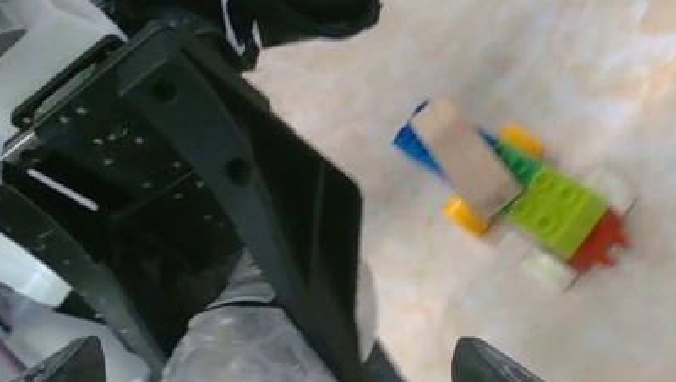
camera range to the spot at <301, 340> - 8.8 inches.
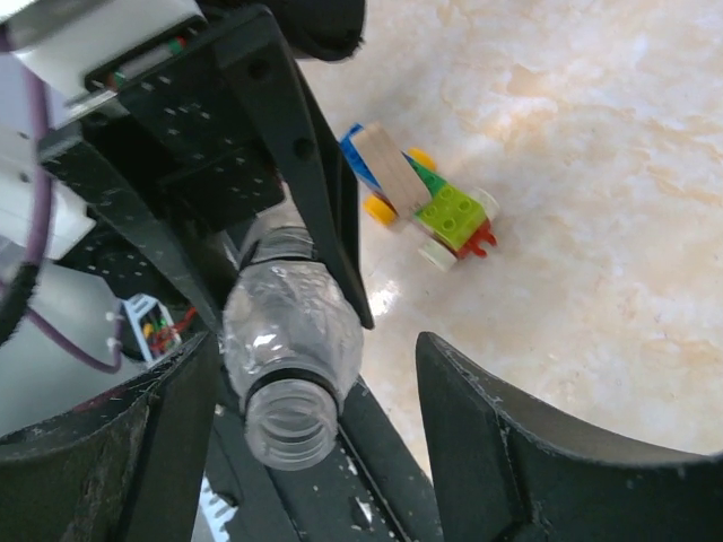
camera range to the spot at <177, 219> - 8.0 inches.
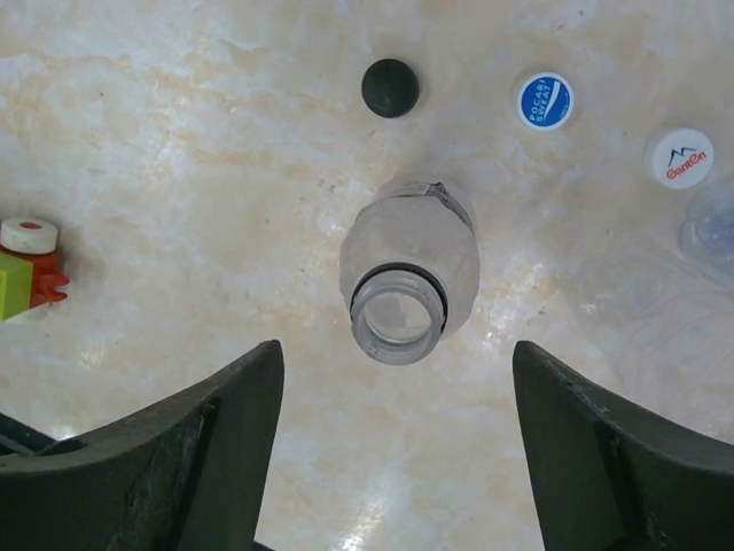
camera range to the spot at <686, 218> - 10.4 inches.
